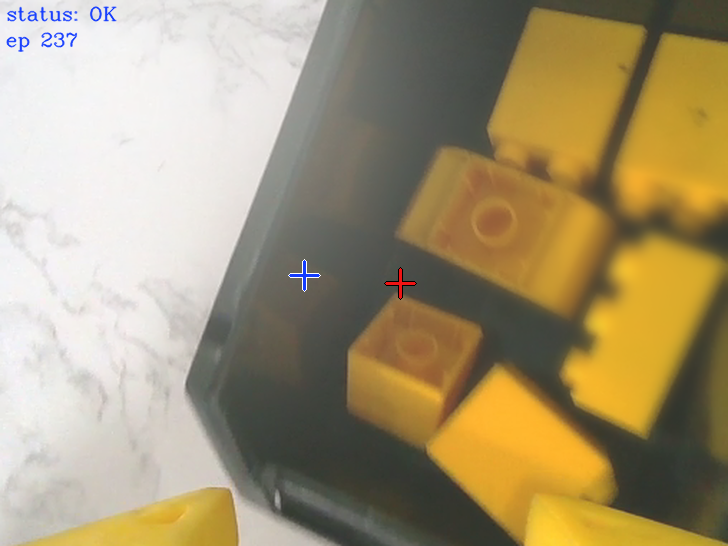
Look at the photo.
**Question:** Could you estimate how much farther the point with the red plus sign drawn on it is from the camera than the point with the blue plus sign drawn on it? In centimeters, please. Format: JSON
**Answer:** {"result_cm": 4.9}

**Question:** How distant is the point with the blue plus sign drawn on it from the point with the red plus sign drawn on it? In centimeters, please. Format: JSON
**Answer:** {"result_cm": 5.6}

